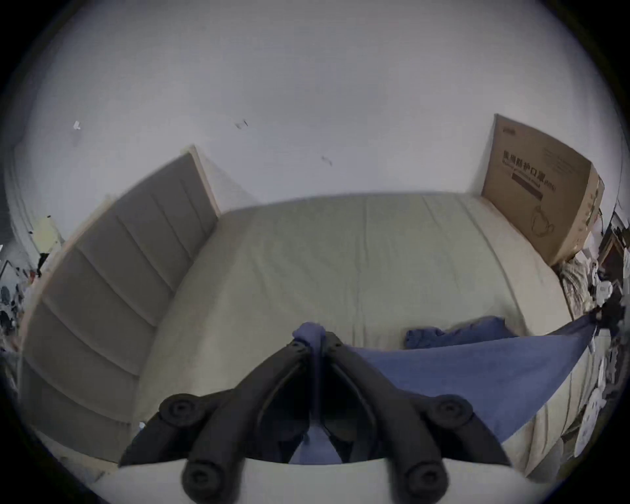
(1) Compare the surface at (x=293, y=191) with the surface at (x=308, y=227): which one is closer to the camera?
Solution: the surface at (x=308, y=227)
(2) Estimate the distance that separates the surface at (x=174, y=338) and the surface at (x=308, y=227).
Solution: 56.9 centimetres
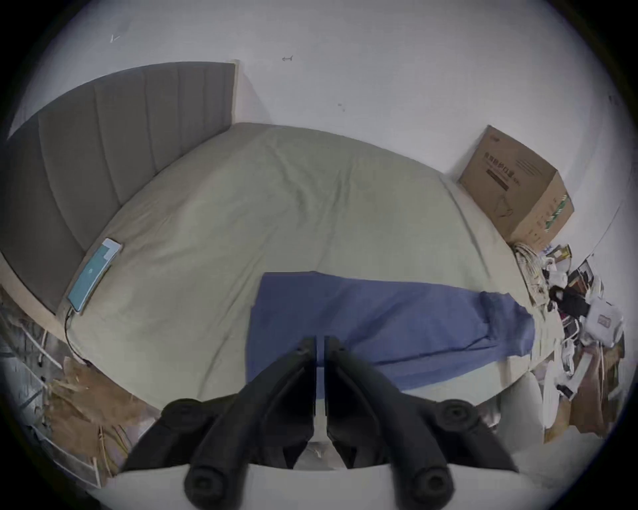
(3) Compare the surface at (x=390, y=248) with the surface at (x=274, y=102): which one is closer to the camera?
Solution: the surface at (x=390, y=248)
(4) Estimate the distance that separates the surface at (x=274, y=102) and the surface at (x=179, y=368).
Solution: 113.7 centimetres
